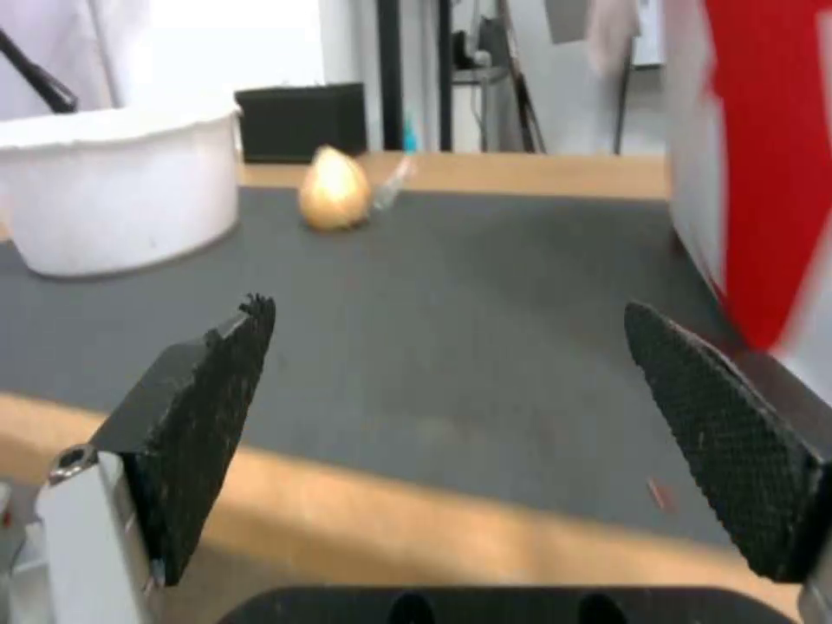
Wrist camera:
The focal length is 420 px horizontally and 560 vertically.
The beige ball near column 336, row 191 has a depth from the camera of 432 mm.
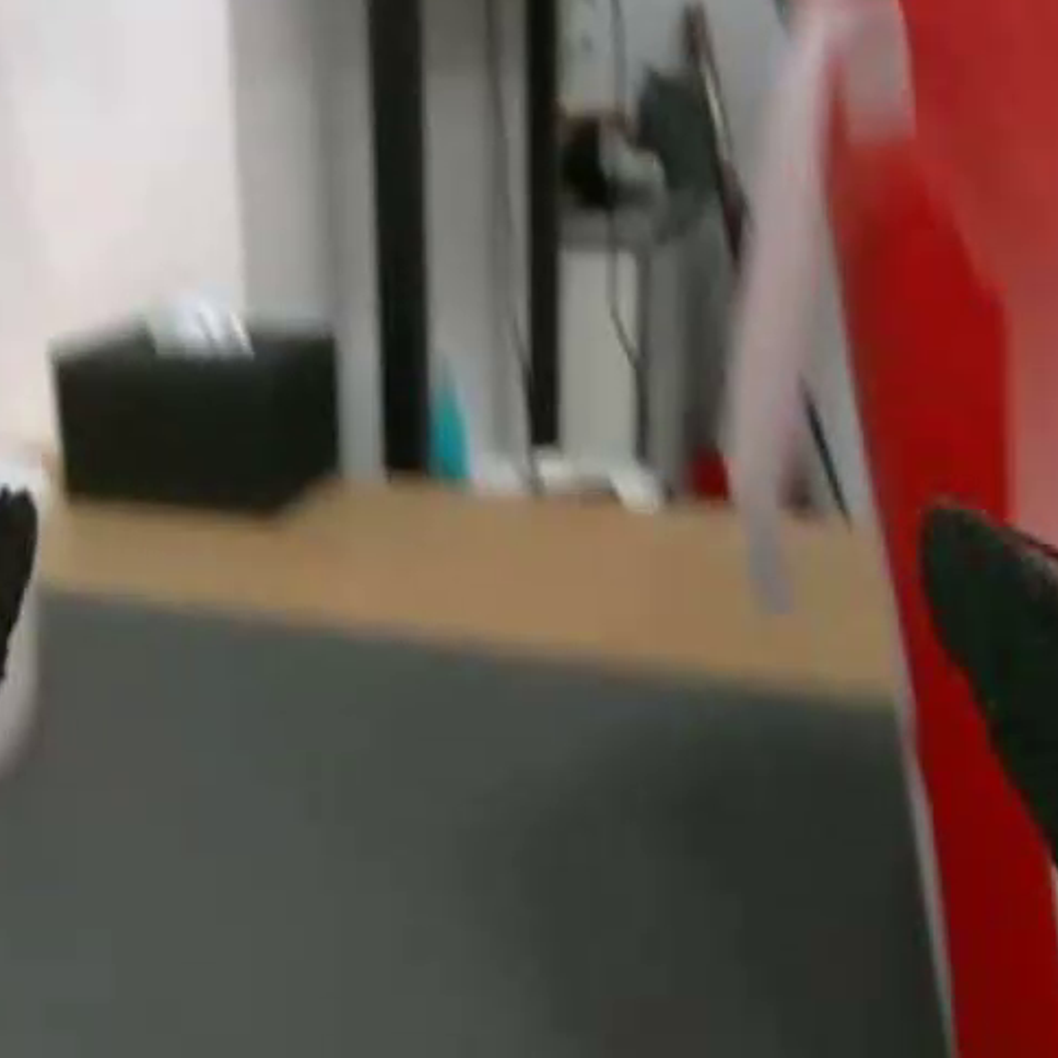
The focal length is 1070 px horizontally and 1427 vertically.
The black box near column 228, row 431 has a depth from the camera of 820 mm.
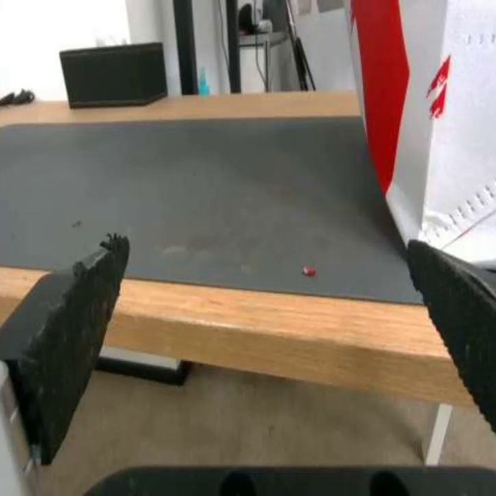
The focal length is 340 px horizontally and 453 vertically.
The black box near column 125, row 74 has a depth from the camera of 744 mm.
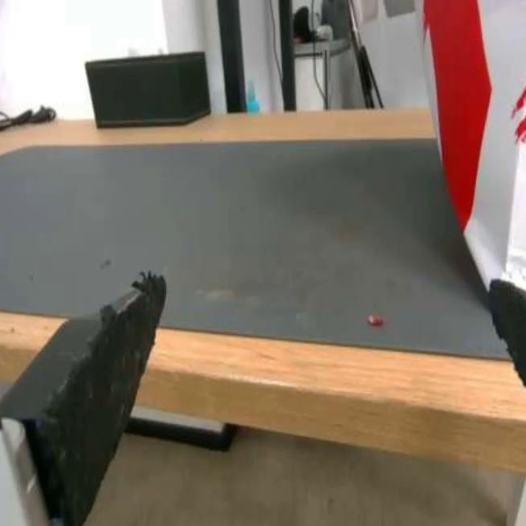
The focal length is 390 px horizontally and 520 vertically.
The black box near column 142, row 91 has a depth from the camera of 754 mm.
